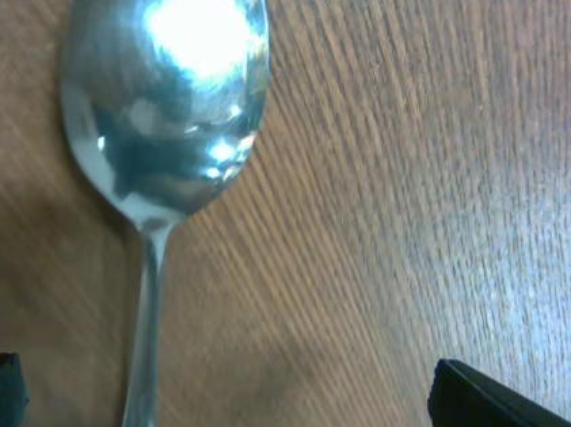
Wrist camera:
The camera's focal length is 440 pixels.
Measured along the approach axis, the fingertips are short of the spoon by 2.7 centimeters.
Laterally, the spoon lies away from the gripper tips by 1.2 centimeters left.
In the wrist view, the vertical jog that puts the tool tip in line with the spoon is 6.4 centimeters up.
